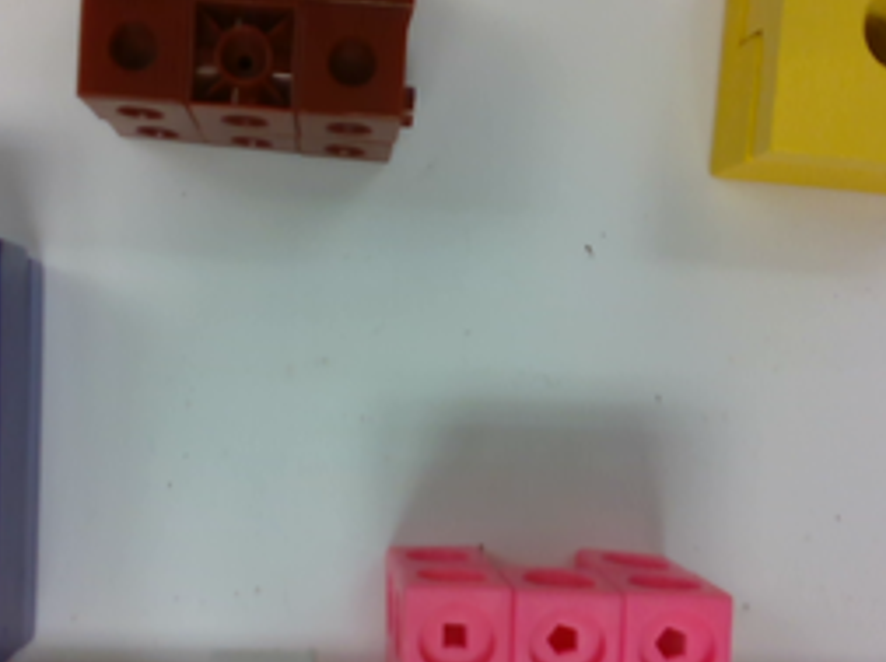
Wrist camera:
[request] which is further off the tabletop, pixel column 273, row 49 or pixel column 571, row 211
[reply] Pixel column 273, row 49.
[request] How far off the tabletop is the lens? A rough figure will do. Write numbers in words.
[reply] Two hundred twenty-seven millimetres.
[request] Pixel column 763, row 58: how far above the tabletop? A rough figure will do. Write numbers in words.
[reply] Twenty-one millimetres.
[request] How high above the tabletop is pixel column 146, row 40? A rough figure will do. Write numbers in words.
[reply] Thirty-four millimetres.
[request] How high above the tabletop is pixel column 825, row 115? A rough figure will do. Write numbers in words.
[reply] Twenty-nine millimetres.
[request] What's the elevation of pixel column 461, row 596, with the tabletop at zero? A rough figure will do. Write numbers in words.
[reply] Thirty-nine millimetres.
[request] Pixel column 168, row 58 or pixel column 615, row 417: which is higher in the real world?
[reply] Pixel column 168, row 58.
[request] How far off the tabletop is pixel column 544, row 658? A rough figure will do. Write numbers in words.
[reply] Thirty-eight millimetres.
